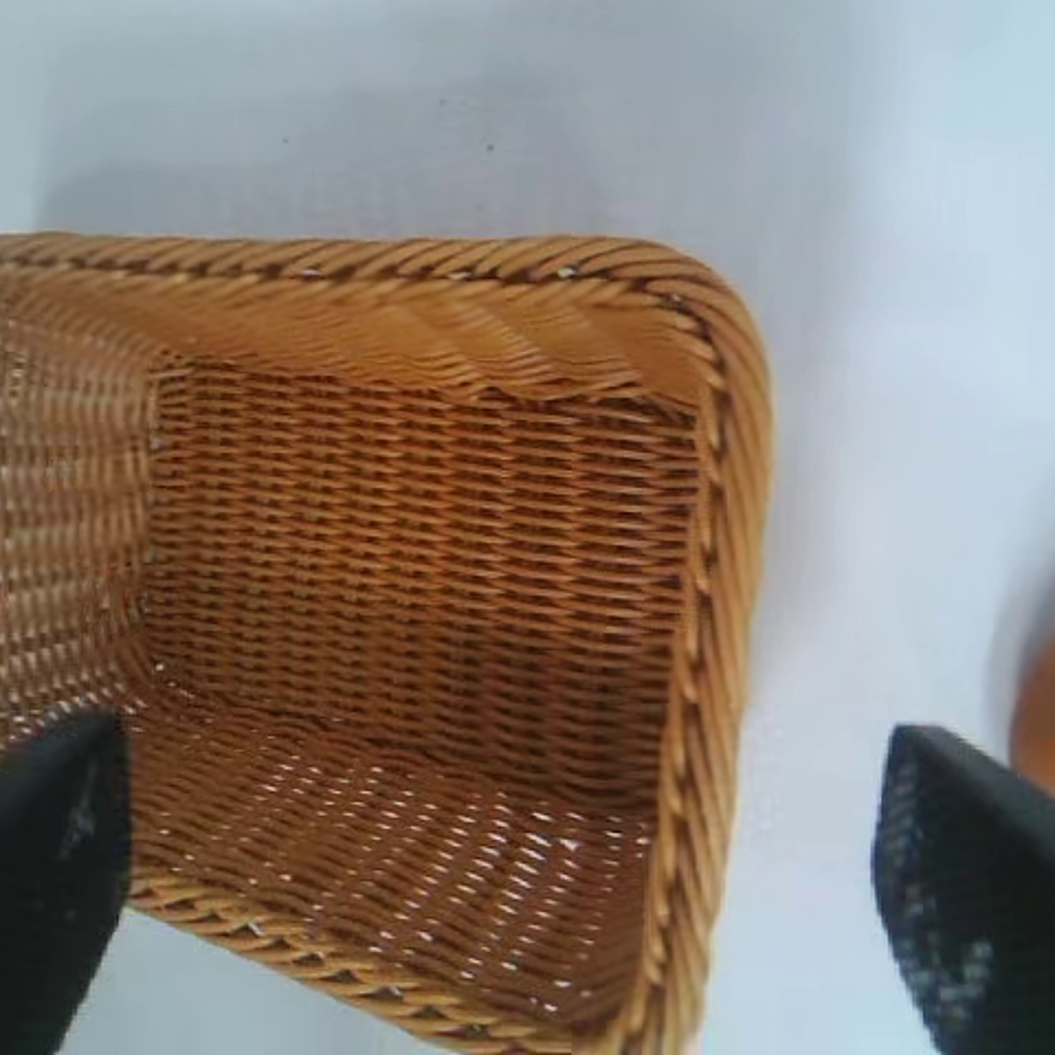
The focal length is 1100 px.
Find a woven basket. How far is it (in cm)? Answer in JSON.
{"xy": [385, 522], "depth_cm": 35.6}
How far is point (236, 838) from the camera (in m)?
0.328
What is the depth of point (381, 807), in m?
0.338
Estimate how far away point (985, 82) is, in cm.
27.5
